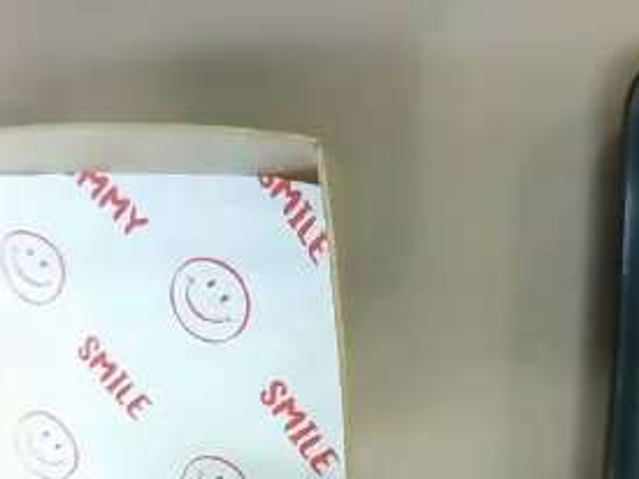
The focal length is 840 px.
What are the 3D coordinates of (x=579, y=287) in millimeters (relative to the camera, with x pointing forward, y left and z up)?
(337, -107, -18)

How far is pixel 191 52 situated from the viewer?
13.39 inches

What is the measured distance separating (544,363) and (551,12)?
0.145 m

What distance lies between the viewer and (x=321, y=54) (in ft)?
1.099

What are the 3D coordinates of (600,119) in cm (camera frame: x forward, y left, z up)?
(32.7, -11.3, 5.0)

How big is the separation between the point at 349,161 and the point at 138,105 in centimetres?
9.1

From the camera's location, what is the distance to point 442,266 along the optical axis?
342 mm

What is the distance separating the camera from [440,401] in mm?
349

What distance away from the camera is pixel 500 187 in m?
0.335

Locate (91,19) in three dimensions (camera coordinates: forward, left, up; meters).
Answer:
(0.342, 0.096, 0.095)

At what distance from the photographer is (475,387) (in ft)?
1.138

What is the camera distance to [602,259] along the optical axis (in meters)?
0.334

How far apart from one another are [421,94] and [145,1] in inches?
4.74

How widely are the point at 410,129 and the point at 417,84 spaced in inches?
0.71

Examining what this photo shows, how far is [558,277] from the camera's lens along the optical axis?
1.106 feet

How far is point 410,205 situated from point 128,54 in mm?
133

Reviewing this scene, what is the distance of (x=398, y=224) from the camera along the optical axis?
0.341 metres

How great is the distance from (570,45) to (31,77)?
225 millimetres
